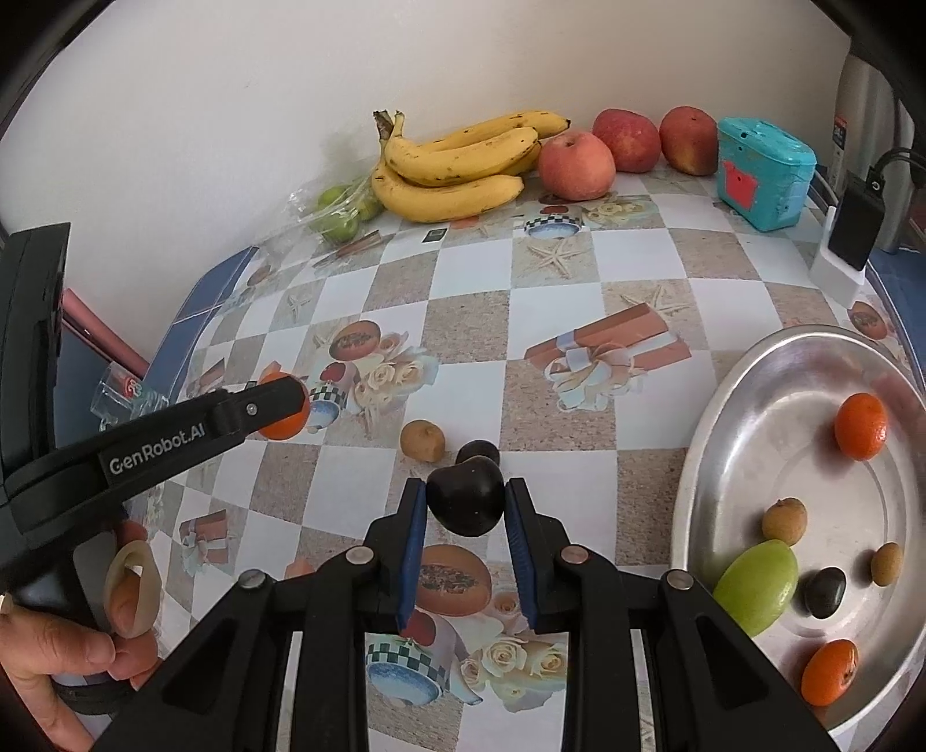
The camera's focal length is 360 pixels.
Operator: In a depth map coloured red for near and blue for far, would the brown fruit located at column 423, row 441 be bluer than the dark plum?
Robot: Yes.
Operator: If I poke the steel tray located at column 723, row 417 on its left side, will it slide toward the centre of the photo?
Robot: No.
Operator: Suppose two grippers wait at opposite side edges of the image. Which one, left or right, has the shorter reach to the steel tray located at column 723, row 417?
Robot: Right.
